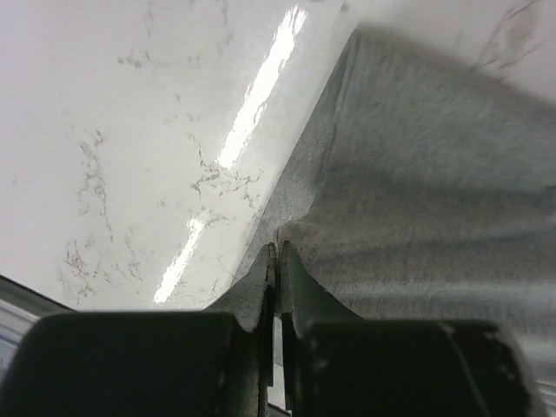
* **true distance the spot at pixel (255, 153) to the spot at pixel (360, 332):** 182 millimeters.
* **true distance the spot at pixel (359, 301) to the spot at pixel (232, 144):** 138 millimeters.
* **true distance the spot at pixel (426, 18) to the spot at pixel (367, 14):** 27 millimeters.
